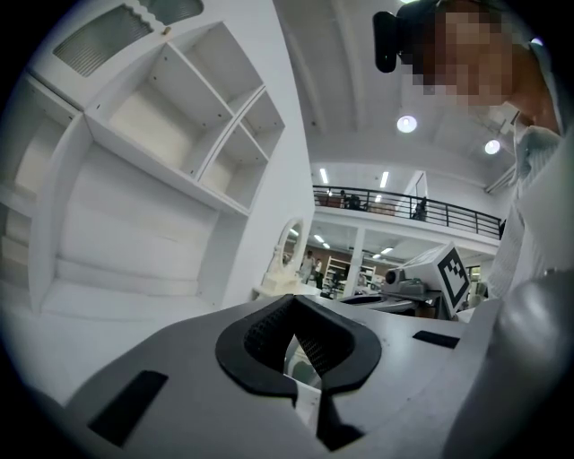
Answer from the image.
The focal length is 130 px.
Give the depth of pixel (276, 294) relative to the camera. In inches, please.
47.0
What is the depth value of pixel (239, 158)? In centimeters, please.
71.5
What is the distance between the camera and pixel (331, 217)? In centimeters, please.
409.5
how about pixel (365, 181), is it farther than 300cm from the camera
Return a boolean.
true
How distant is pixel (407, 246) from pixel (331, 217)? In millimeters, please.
2785
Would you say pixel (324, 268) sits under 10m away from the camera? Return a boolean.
true
